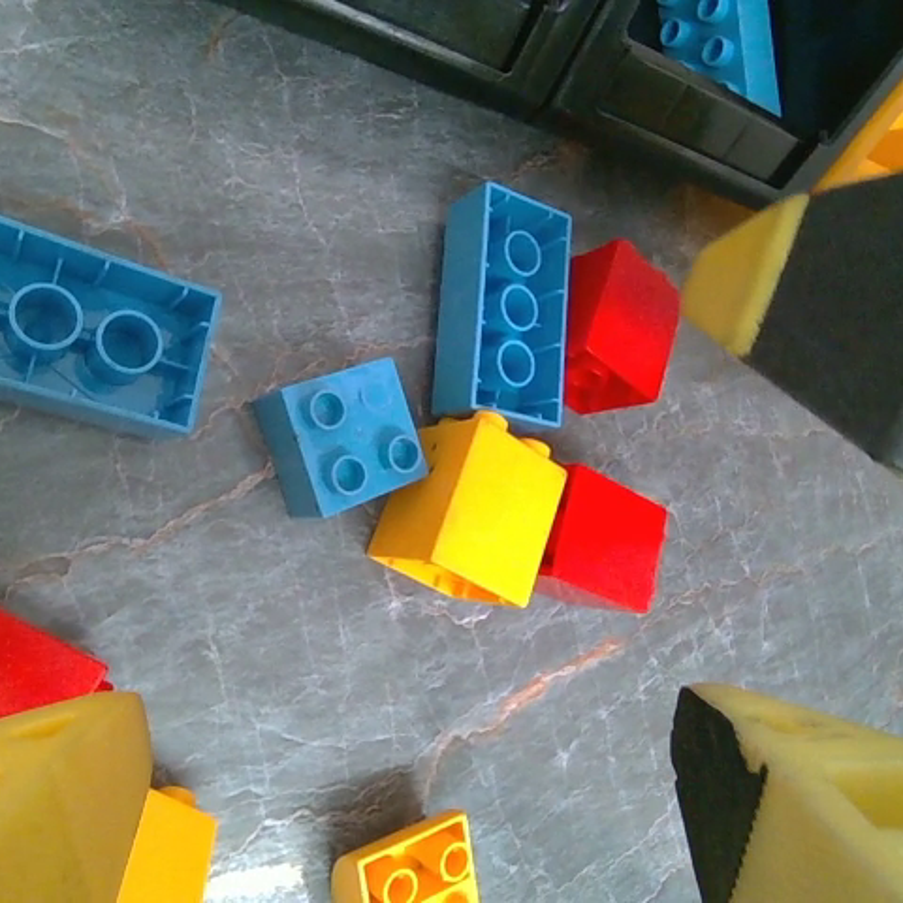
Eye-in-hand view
**Question:** Horizontal direction for moving the yellow brick @ (467, 527) to the large orange-yellow block @ (174, 841)? (left/right)
**Answer:** left

**Question:** Relative to where the yellow brick @ (467, 527) is in the frame, is the large orange-yellow block @ (174, 841) up or down?
**Answer:** down

**Question:** Is advancing the gripper 6cm too little to take its fingertips up to the yellow brick @ (467, 527)? True or false?
**Answer:** true

**Question:** Looking at this image, if the gripper moves 1.5cm forward, will the fingertips stop short of the large orange-yellow block @ (174, 841)? True or false?
**Answer:** true

